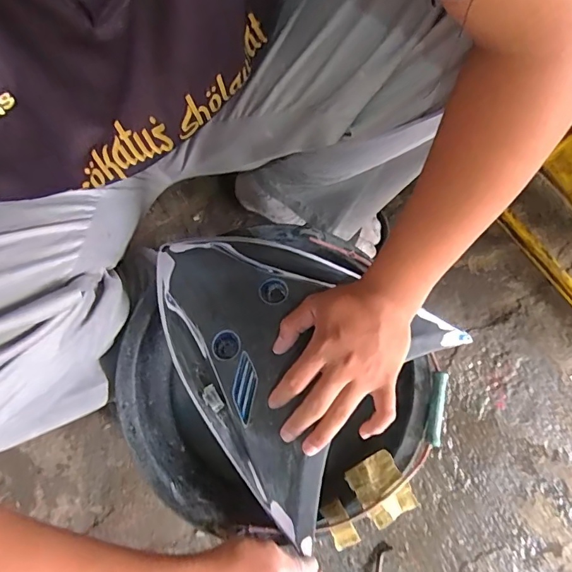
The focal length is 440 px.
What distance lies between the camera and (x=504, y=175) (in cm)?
30.5

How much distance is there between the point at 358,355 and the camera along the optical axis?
38.7 centimetres

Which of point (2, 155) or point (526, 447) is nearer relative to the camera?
point (2, 155)

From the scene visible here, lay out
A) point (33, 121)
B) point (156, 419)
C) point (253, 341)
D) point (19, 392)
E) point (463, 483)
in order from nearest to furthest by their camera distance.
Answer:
point (33, 121), point (19, 392), point (253, 341), point (156, 419), point (463, 483)

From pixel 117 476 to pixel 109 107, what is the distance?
583 mm

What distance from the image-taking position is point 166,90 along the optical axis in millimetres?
329

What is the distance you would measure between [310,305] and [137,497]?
47.6 cm

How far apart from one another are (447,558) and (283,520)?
1.295 ft

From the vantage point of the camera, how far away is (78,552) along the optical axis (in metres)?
0.303

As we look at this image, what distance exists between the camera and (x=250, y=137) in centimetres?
48.4

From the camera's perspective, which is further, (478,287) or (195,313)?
(478,287)

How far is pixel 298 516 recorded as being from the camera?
41.6 centimetres

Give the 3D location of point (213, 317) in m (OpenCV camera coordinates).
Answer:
(-0.075, 0.033, 0.455)

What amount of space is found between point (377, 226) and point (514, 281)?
25.6cm

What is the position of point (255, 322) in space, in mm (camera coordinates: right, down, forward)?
(-31, 37, 448)

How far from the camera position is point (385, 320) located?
16.02 inches

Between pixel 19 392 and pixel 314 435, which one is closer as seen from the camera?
pixel 19 392

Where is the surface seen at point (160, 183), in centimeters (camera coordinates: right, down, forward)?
(-15.9, -13.0, 56.1)

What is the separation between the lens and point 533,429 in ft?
2.329

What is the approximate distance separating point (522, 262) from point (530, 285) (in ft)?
0.130

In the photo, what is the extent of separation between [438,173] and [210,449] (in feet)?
1.362

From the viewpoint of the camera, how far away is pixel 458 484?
0.686 meters

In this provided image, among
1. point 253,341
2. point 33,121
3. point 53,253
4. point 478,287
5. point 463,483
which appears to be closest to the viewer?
point 33,121
